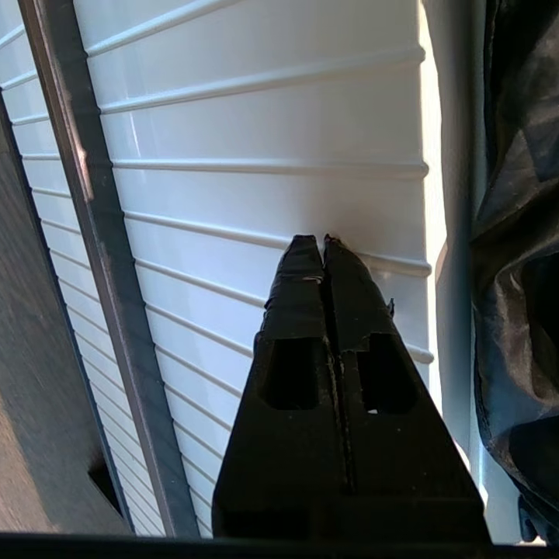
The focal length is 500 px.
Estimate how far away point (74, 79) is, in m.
0.207
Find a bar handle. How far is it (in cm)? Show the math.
Position in the image: (84, 193)
Opposite edges: (92, 273), (135, 262)
Size in the image = sqrt((135 - 92)^2 + (273 - 262)^2) = 44 px
Physical size ≈ 2.0 cm
Distance = focal length * physical size / size in the image = 500 * 2.0 / 44 = 22.7 cm
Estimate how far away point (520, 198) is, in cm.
9.8
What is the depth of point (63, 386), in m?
0.491
